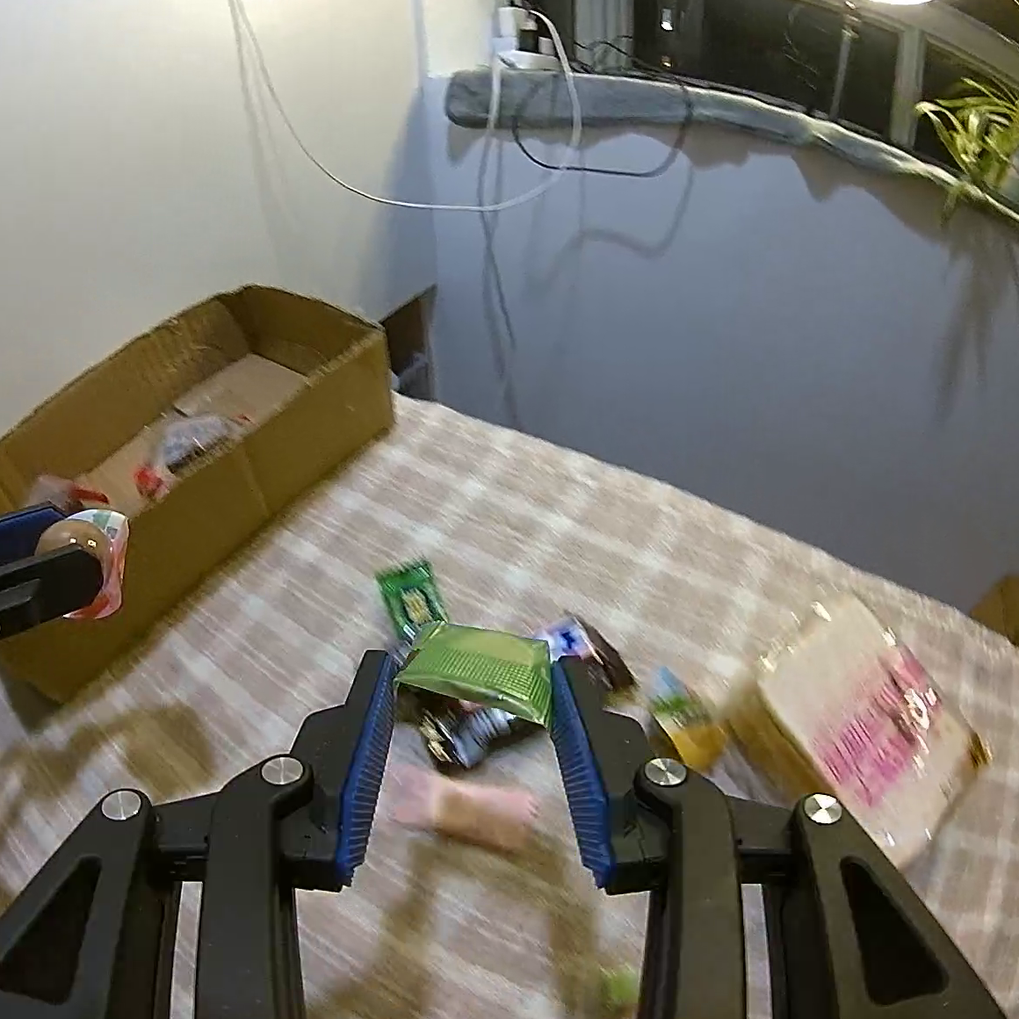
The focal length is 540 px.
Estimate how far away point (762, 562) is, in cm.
24.0
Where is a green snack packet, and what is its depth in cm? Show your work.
Location: (494, 668)
Opposite edges: (415, 646), (550, 685)
Size in pixels = sqrt((550 - 415)^2 + (685 - 646)^2) = 141 px
Real size: about 3.2 cm
Distance = focal length * real size / size in pixels = 540 * 3.2 / 141 = 12.3 cm
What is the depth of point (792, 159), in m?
0.381
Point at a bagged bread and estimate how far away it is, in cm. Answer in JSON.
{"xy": [840, 712], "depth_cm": 15.4}
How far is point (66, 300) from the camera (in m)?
0.309
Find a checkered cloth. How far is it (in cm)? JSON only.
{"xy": [454, 970], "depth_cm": 13.8}
